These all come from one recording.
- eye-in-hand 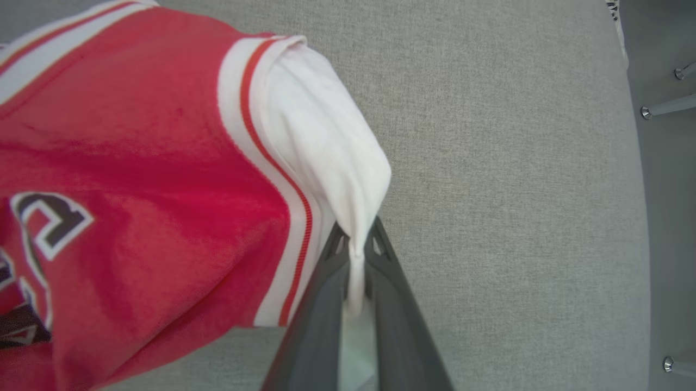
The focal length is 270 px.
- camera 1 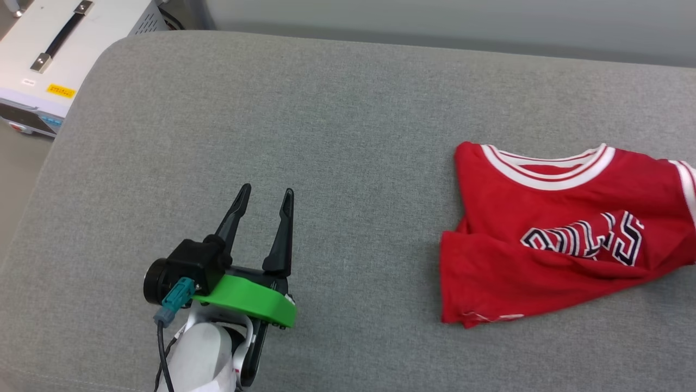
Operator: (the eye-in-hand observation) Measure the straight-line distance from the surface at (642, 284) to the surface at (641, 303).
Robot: 1.4cm
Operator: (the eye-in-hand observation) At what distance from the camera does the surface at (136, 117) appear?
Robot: Close to 11.0cm.
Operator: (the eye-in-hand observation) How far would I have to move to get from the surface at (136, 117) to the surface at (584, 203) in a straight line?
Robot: Somewhere around 27.1cm.
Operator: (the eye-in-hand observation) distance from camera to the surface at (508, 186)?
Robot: 17.0cm, roughly.
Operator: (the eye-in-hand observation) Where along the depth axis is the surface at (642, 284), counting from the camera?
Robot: About 18.9cm from the camera.
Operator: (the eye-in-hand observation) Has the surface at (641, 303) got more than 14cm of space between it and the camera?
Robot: yes
